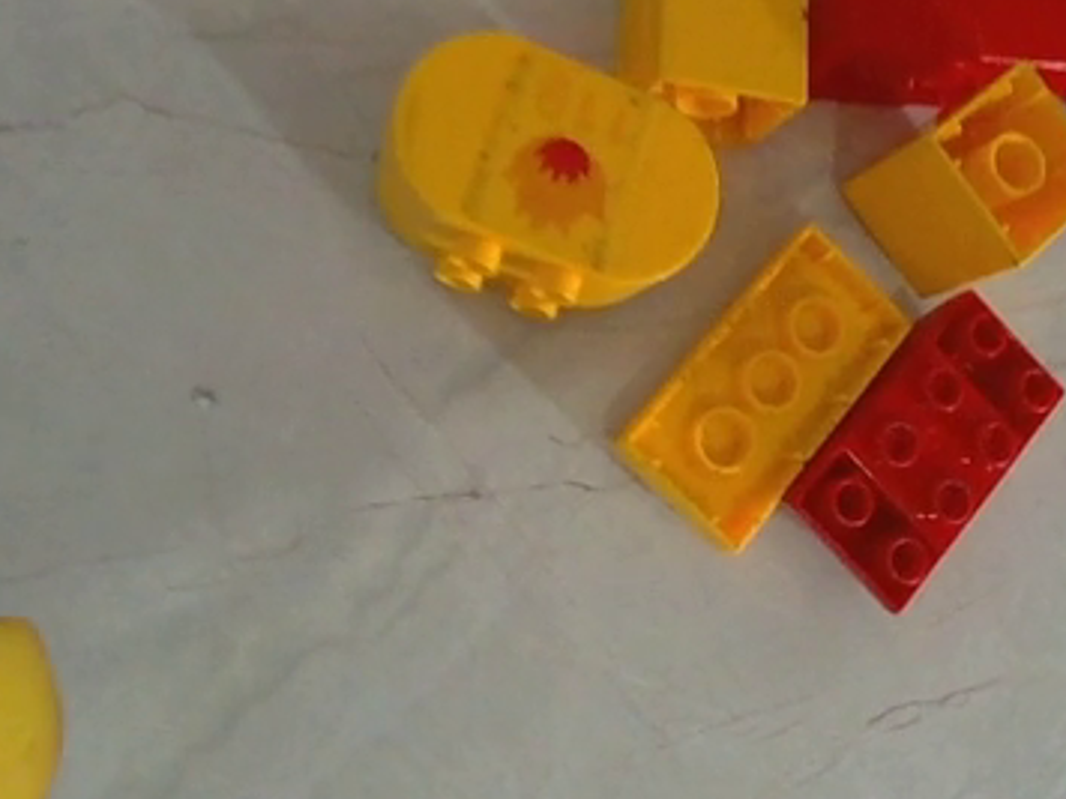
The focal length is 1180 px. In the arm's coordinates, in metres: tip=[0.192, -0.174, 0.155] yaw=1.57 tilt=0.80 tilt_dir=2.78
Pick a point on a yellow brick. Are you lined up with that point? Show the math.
Yellow brick: pixel (726, 435)
Where the gripper would land if lowered straight down: (386, 621)
Gap right in the picture ≈ 0.064 m
Gap up in the picture ≈ 0.036 m
Picture right, in the arm's axes = (cos(yaw), sin(yaw)) = (cos(1.57), sin(1.57)) = (0.001, 1.000)
Picture up, in the arm's axes = (-sin(yaw), cos(yaw)) = (-1.000, 0.001)
Move = gap right × picture right + gap up × picture up = 0.064 × (0.001, 1.000) + 0.036 × (-1.000, 0.001) = (-0.036, 0.064) m
New position = tip + move = (0.192, -0.174) + (-0.036, 0.064) = (0.156, -0.110) m
Length of the move = √((-0.036)² + 0.064²) = 0.073 m
Lined up (within 0.02 m)? 0.073 ≥ 0.02, so no
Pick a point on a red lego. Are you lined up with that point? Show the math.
Red lego: pixel (959, 399)
Where the gripper would land if lowered straight down: (386, 621)
Gap right in the picture ≈ 0.110 m
Gap up in the picture ≈ 0.042 m
Picture right, in the arm's axes = (cos(yaw), sin(yaw)) = (cos(1.57), sin(1.57)) = (0.001, 1.000)
Picture up, in the arm's axes = (-sin(yaw), cos(yaw)) = (-1.000, 0.001)
Move = gap right × picture right + gap up × picture up = 0.110 × (0.001, 1.000) + 0.042 × (-1.000, 0.001) = (-0.042, 0.110) m
New position = tip + move = (0.192, -0.174) + (-0.042, 0.110) = (0.150, -0.064) m
Length of the move = √((-0.042)² + 0.110²) = 0.118 m
Lined up (within 0.02 m)? 0.118 ≥ 0.02, so no
